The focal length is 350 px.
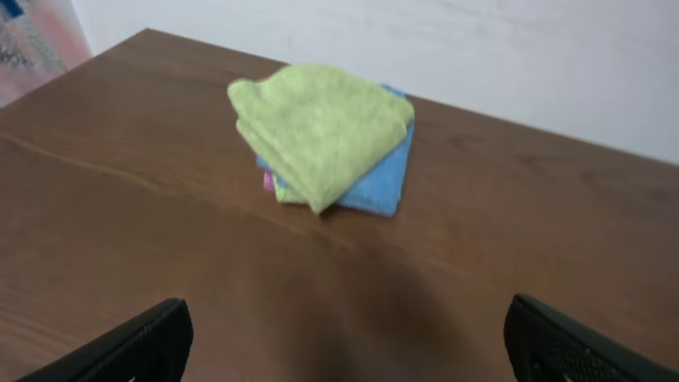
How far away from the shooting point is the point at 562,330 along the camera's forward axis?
0.071 meters

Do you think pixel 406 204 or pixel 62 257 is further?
pixel 406 204

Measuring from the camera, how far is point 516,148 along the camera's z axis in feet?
1.791

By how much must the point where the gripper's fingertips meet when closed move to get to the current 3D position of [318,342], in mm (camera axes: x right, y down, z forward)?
(-19, 99, 208)

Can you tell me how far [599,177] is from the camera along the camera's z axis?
52.4 centimetres

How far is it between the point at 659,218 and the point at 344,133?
18.38 inches

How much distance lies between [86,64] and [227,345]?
1.719ft

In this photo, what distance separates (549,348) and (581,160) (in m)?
0.592

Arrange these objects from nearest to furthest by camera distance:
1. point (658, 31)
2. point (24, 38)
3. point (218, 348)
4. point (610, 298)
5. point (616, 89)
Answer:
point (218, 348) < point (610, 298) < point (658, 31) < point (616, 89) < point (24, 38)

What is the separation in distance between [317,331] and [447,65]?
48.5cm

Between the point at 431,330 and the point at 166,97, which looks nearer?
the point at 431,330

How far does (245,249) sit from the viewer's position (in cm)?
35.6

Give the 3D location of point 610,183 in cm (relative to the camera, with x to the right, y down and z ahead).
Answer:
(41.0, -1.3, 51.9)

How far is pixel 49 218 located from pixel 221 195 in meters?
0.169

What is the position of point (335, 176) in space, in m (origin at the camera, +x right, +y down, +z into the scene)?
(-0.006, -0.015, 0.352)

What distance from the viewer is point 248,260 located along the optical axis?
0.349 m

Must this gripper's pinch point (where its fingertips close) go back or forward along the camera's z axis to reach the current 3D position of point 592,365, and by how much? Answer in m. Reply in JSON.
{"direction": "back", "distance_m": 0.035}

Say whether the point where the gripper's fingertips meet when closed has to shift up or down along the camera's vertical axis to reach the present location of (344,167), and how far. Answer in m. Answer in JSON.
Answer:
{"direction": "up", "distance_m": 0.059}

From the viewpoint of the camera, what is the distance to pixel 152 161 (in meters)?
0.421

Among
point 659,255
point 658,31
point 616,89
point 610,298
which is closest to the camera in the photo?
point 610,298

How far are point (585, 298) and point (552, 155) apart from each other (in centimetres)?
25.6

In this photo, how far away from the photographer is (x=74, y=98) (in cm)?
48.4

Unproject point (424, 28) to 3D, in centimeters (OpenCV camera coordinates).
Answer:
(13.6, -26.7, 56.0)

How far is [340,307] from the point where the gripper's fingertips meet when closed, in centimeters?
24.5

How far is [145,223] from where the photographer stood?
0.361m

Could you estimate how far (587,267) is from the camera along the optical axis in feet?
1.315

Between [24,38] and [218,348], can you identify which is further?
[24,38]
